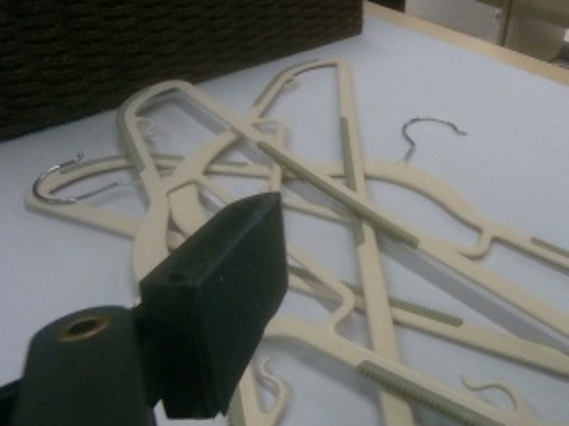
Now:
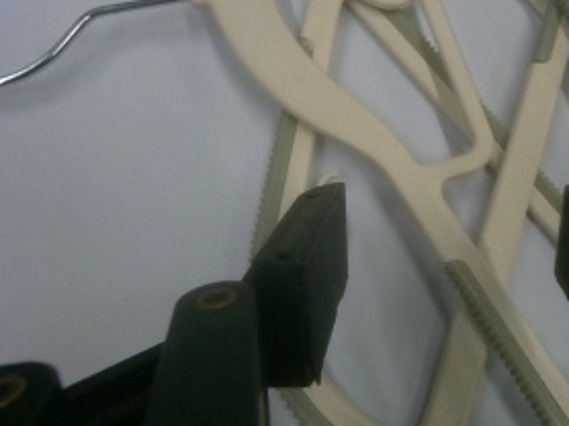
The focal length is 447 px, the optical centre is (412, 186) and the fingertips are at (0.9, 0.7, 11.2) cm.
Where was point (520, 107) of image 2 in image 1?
[361, 271]
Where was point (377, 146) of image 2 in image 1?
[287, 328]
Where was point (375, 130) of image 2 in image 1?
[281, 320]
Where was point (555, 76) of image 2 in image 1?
[372, 247]
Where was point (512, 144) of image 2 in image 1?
[365, 291]
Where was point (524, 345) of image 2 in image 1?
[426, 385]
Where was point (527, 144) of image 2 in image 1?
[373, 287]
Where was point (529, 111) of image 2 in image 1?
[366, 271]
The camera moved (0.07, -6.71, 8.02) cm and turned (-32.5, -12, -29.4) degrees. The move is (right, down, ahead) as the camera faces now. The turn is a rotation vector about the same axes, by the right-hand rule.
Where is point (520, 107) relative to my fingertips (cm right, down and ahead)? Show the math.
Match in image 1: (361, 271)
Lens distortion: small
Corrected for the turn = (361, 271) rotated by (32.5, 12, 29.4) degrees = (484, 5)
Shift in y = 5 - 107 = -102 px
Pixels from centre = 5 - 186 = -181 px
Depth = (focal length * move down - pixels from centre * move ahead) / shift = (447 * (-6.71) - (-181) * 8.02) / (-102) = (-2999.37 - (-1451.62)) / (-102) = -1547.75 / (-102) = 15.2 cm
Right of the camera = (x - centre x) * depth / focal length = (520 - 412) * 15.2 / 447 = 3.7 cm
Down from the camera = (y - centre y) * depth / focal length = (107 - 186) * 15.2 / 447 = -2.7 cm
Offset = (right, down, depth) - fingertips = (3.7, -2.7, 15.2) - (0.9, 0.7, 11.2) = (2.8, -3.4, 4.0) cm
Between the fingers? no
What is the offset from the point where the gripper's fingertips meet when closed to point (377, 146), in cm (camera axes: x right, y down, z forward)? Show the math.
Match in image 1: (287, 328)
Lens distortion: small
Corrected for the turn = (287, 328) rotated by (32.5, 12, 29.4) degrees = (394, 22)
Shift in y = 22 - 146 = -124 px
Pixels from centre = 22 - 186 = -164 px
Depth = (focal length * move down - pixels from centre * move ahead) / shift = (447 * (-6.71) - (-164) * 8.02) / (-124) = (-2999.37 - (-1315.28)) / (-124) = -1684.09 / (-124) = 13.6 cm
Right of the camera = (x - centre x) * depth / focal length = (377 - 412) * 13.6 / 447 = -1.1 cm
Down from the camera = (y - centre y) * depth / focal length = (146 - 186) * 13.6 / 447 = -1.2 cm
Offset = (right, down, depth) - fingertips = (-1.1, -1.2, 13.6) - (0.9, 0.7, 11.2) = (-2.0, -1.9, 2.4) cm
Between the fingers? no
